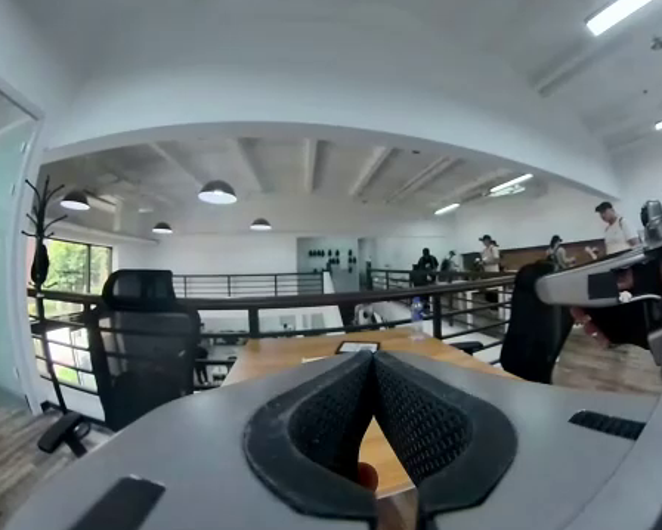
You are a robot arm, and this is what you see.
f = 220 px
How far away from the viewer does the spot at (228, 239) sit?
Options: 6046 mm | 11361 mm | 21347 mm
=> 6046 mm
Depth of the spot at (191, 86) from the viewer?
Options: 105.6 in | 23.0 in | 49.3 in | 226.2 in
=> 49.3 in
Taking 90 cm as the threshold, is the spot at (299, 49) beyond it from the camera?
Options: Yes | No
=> Yes
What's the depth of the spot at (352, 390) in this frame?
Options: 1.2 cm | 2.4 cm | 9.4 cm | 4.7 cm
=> 9.4 cm
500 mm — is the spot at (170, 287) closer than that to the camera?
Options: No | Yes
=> No
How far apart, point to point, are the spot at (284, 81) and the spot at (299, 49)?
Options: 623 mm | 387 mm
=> 387 mm
